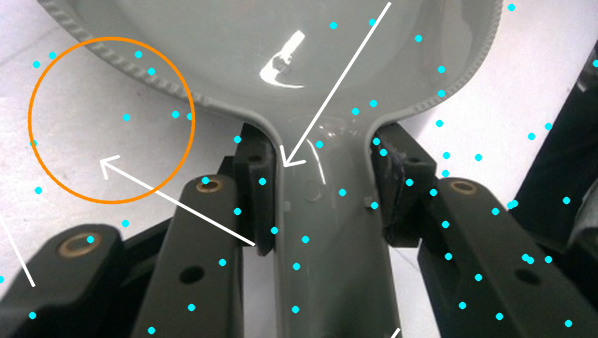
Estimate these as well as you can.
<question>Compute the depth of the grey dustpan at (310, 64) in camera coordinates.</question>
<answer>~0.116 m.</answer>
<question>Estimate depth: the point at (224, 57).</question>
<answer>~0.108 m.</answer>
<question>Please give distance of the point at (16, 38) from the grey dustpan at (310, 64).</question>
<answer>~0.106 m.</answer>
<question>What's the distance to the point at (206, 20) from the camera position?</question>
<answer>~0.107 m.</answer>
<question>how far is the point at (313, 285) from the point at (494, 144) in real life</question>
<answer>~0.136 m.</answer>
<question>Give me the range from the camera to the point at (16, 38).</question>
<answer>~0.109 m.</answer>
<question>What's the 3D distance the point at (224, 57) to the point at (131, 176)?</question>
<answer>~0.055 m.</answer>
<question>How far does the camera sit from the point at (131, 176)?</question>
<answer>~0.110 m.</answer>
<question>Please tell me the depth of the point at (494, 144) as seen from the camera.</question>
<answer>~0.160 m.</answer>
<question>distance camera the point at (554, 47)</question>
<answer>~0.188 m.</answer>
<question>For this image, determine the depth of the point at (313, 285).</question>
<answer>~0.077 m.</answer>
